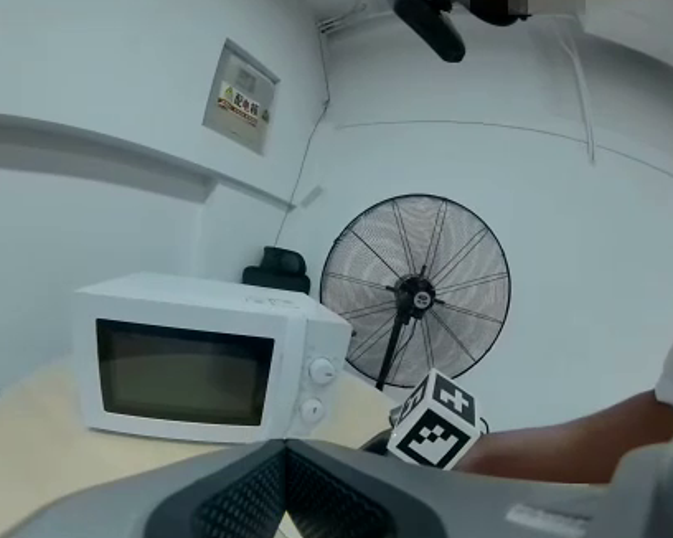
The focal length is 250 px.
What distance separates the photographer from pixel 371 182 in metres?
1.678

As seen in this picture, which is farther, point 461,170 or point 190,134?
point 461,170

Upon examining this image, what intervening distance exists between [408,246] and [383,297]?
22.9 centimetres

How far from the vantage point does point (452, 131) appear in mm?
1493

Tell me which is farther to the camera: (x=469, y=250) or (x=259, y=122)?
(x=259, y=122)

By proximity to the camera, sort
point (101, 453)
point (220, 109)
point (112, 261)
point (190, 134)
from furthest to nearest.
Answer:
point (220, 109)
point (190, 134)
point (112, 261)
point (101, 453)

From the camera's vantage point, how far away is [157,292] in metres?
0.320

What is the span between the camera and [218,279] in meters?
1.352

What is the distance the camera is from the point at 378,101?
170.6 cm

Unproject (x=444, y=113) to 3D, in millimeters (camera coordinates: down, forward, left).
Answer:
(-996, 1519, -710)

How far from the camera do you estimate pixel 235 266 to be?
1.438 metres

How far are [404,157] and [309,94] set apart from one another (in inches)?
33.36

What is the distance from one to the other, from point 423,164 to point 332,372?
5.024ft

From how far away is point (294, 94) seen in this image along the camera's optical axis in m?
1.616

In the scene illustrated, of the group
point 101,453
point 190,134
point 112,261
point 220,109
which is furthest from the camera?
point 220,109

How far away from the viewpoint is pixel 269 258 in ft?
5.001

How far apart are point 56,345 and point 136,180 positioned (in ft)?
2.796

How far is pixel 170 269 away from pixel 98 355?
1.044 meters

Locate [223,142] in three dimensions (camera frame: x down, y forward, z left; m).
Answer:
(-0.685, 1.186, 0.551)

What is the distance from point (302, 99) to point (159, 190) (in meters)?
1.226

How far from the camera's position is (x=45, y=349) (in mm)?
564

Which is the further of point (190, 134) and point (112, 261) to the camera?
point (190, 134)

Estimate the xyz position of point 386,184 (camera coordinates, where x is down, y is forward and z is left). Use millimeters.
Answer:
(-543, 1637, -327)
